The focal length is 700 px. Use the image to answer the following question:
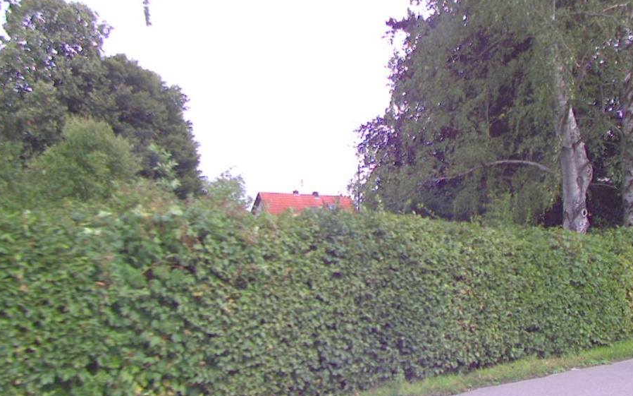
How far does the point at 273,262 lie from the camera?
324 inches

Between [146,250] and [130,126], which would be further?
[130,126]

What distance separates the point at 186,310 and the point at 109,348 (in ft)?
2.84

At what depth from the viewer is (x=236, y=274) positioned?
7.91 meters

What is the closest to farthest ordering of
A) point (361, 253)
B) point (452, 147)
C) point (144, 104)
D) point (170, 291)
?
point (170, 291)
point (361, 253)
point (452, 147)
point (144, 104)

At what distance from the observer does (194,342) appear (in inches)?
293

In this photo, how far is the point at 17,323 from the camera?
6.49 meters

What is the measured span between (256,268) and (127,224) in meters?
1.51

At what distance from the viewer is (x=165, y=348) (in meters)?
7.35

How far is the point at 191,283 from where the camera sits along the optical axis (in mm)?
7824

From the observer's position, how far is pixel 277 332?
819 cm

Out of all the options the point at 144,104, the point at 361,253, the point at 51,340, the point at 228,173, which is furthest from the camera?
the point at 144,104

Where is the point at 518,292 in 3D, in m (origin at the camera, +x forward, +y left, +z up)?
(11.20, -3.28, -1.48)

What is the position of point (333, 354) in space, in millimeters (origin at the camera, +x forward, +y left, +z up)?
(8631, -205, -1882)

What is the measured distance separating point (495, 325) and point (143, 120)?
48.3m

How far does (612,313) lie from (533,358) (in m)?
2.67

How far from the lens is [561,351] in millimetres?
12007

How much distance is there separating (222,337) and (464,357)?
4.17 meters

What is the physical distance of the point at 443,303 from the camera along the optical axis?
32.5ft

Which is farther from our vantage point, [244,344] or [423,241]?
[423,241]

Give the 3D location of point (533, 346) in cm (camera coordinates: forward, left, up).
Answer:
(1153, -364, -240)

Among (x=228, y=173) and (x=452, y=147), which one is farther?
(x=452, y=147)

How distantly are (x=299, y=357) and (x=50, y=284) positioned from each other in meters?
3.01
